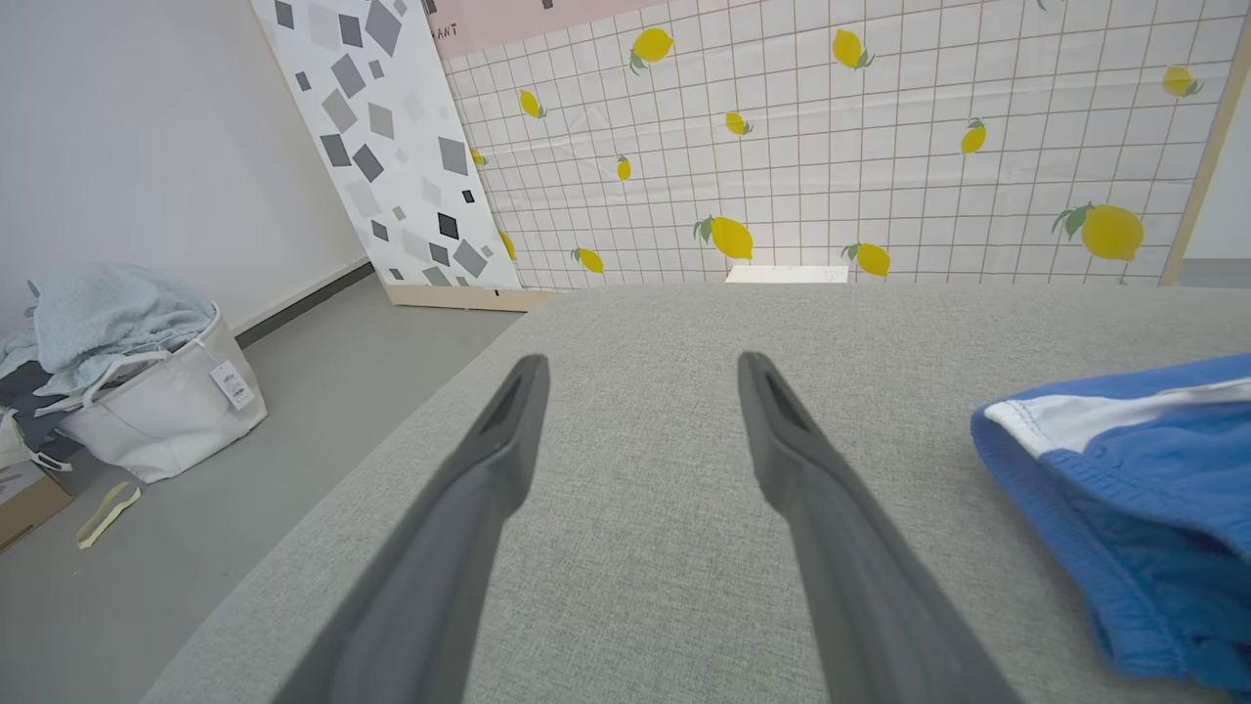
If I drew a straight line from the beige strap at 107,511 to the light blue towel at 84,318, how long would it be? That's roughly 421 mm.
